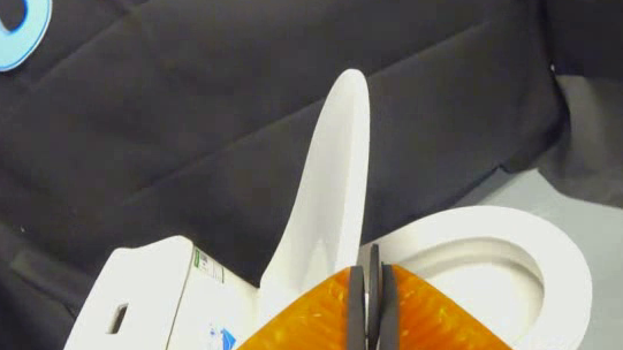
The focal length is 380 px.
Question: Distance of point 574,76 from the lens? Round it.
Answer: 72cm.

Question: Could you check which is nearer to the camera, the tank near 144,319 or point 600,60?
Answer: The tank near 144,319.

Question: Work out how far point 183,234 is from the camera's viewpoint. Round it.
Answer: 84cm.

Question: Estimate how far from the lens point 603,6 is. Round it.
Answer: 51cm.

